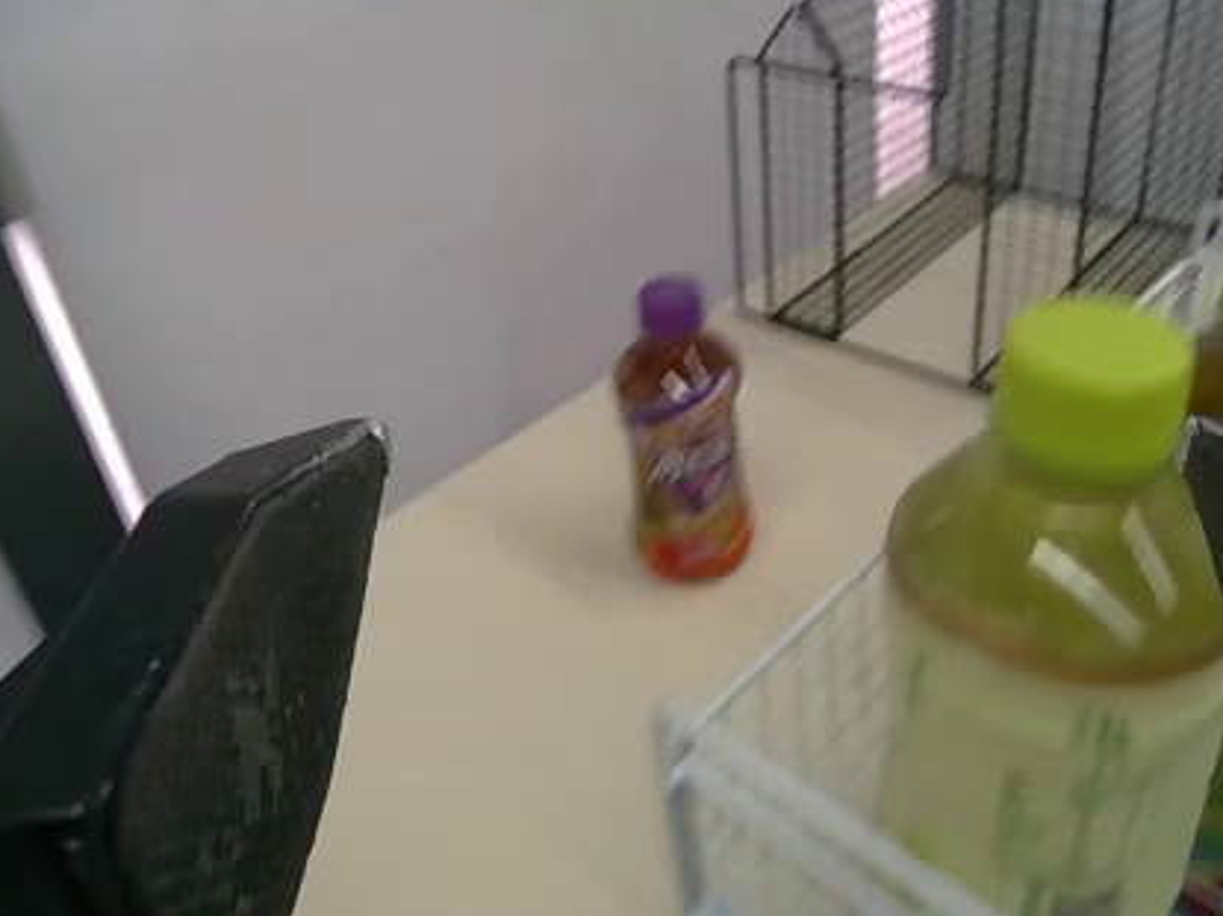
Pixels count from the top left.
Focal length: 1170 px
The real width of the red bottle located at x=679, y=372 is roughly 2 inches.
